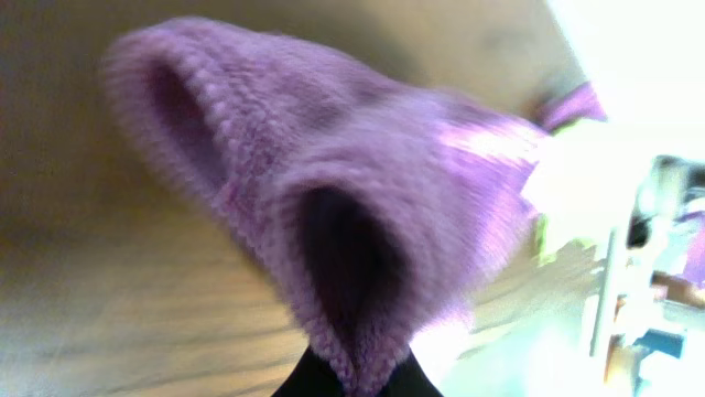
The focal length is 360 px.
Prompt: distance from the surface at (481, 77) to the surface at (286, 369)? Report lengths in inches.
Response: 8.8

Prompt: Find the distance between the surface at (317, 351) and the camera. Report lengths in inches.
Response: 2.7

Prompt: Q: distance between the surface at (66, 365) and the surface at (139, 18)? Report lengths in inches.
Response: 3.9

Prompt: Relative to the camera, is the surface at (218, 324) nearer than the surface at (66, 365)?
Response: No

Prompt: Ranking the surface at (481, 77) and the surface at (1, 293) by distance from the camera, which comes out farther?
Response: surface at (481, 77)

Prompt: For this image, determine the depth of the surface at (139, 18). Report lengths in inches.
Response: 3.9

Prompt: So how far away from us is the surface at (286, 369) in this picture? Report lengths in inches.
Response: 6.3

